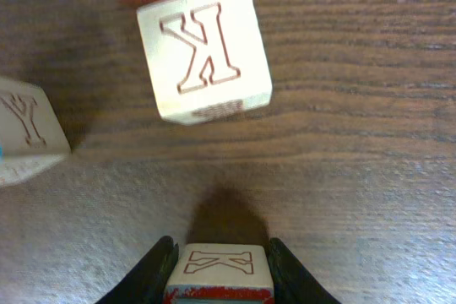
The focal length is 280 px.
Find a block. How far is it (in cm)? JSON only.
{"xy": [199, 33], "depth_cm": 6.9}
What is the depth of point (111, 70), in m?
0.107
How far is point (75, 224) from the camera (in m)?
0.110
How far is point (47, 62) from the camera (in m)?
0.111
